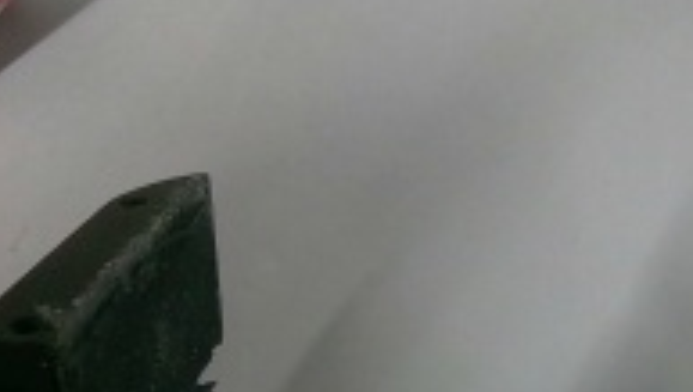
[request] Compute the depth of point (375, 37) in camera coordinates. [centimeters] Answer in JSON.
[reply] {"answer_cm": 15.8}
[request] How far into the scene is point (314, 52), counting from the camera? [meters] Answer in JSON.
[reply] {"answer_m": 0.157}
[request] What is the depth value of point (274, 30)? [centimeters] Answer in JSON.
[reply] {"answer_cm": 16.0}
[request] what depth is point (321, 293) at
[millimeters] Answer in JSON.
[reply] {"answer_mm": 132}
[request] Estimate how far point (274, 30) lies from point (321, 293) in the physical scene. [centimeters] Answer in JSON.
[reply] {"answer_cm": 5.8}
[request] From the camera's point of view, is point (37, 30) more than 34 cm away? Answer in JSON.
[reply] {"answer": false}
